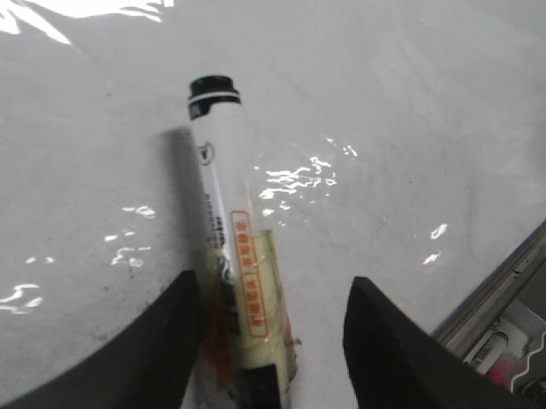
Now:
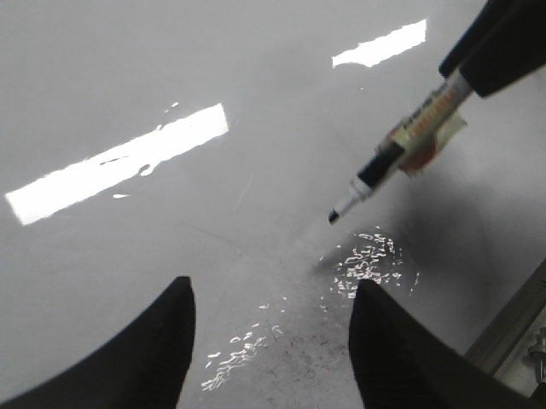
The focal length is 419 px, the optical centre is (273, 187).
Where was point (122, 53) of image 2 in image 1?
out of view
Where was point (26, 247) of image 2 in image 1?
out of view
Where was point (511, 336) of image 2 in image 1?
[476, 335]
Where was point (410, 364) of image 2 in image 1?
on the gripper
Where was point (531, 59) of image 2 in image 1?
moved
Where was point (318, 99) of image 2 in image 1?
out of view
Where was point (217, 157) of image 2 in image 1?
out of view
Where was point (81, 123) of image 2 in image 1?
out of view
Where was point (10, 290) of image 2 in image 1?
out of view
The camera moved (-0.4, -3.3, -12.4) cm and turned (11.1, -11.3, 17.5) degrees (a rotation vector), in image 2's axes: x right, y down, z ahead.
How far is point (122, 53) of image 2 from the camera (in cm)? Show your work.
Match in image 1: out of view, so can't triangulate
Depth by eye ≈ 28.3 cm
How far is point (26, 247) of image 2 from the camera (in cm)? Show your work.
Match in image 1: out of view, so can't triangulate
Depth by eye ≈ 21.4 cm
